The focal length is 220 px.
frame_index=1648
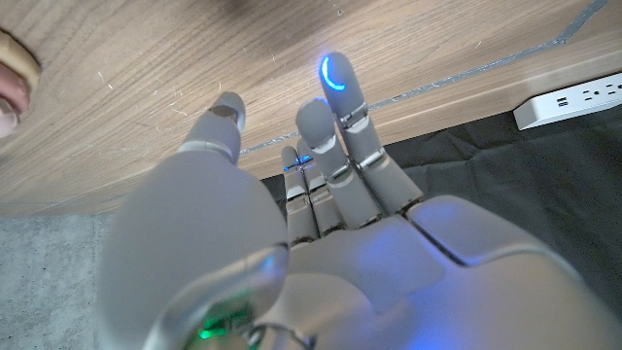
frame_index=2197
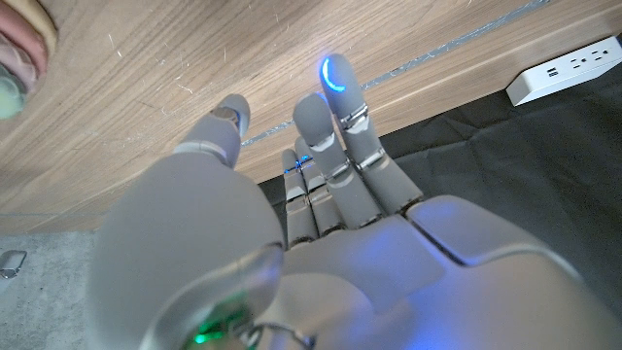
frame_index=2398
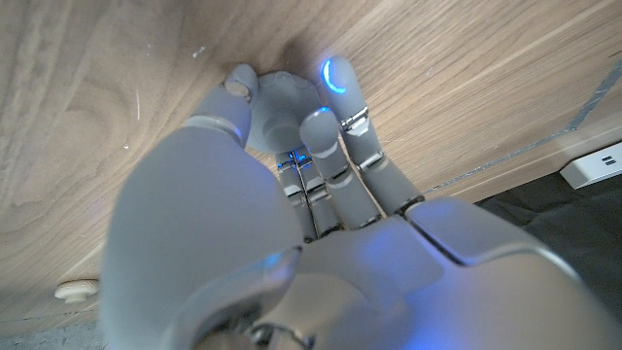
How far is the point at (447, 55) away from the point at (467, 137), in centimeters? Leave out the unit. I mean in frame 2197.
25.2

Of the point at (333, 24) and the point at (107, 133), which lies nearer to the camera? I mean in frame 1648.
point at (333, 24)

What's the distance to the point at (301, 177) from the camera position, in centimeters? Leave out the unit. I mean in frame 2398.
14.3

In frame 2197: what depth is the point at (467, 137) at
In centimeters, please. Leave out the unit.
50.5

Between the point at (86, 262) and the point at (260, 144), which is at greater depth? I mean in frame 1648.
point at (86, 262)

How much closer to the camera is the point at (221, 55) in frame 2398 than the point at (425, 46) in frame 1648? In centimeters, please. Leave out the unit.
10.9

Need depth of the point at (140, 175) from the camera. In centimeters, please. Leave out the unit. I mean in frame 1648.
46.1

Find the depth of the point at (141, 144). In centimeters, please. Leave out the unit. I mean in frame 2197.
35.2

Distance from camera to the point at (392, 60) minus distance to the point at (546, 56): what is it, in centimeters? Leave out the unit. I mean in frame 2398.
-2.7

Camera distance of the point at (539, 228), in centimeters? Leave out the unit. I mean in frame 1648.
44.1

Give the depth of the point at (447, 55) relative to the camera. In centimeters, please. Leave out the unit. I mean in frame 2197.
33.0

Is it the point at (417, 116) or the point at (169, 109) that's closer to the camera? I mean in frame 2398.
point at (169, 109)

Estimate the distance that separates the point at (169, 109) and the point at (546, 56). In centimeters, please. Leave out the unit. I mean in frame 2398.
27.4

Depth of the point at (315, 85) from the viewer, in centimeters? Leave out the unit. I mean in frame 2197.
31.8

